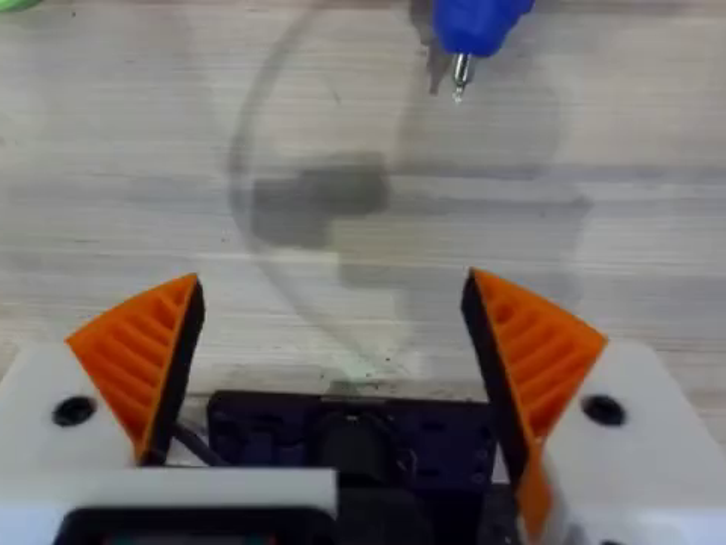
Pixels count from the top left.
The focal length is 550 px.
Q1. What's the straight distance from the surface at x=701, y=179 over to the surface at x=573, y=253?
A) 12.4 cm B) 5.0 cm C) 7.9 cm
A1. C

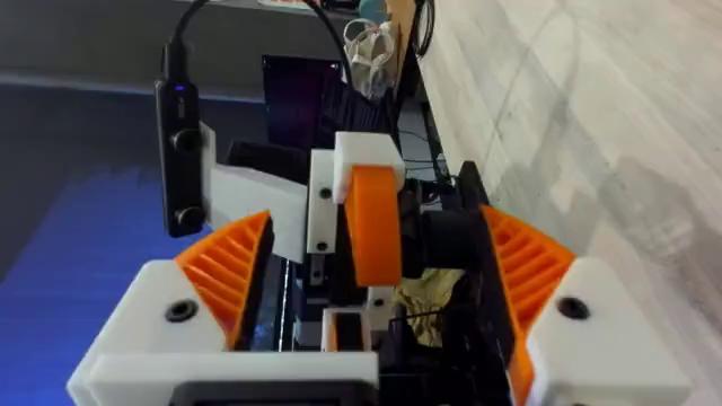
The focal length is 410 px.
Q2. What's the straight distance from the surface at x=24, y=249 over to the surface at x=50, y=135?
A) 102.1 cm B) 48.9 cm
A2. A

